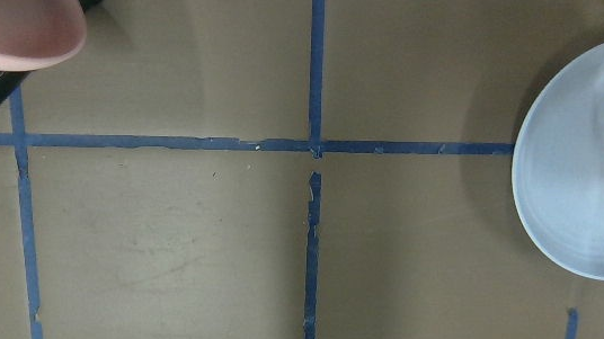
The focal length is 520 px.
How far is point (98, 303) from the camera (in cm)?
45.6
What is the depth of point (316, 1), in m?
0.406
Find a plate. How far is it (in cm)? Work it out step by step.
Position in the image: (577, 215)
Opposite edges: (560, 72), (583, 275)
Size in pixels = √((583 - 560)² + (275 - 72)²) = 204 px
Real size ≈ 16.9 cm
Depth = focal length × real size / size in pixels = 520 × 16.9 / 204 = 43.1 cm
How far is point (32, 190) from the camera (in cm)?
43.1
